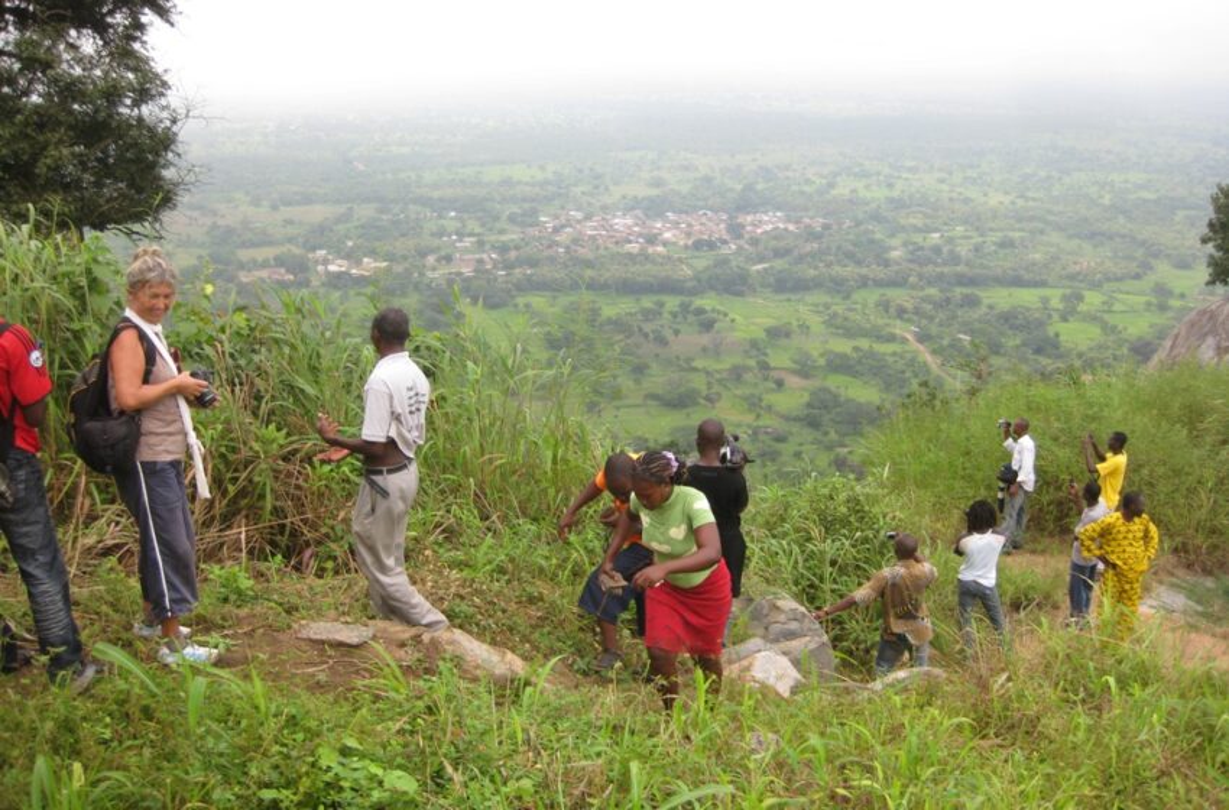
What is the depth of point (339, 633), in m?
3.859
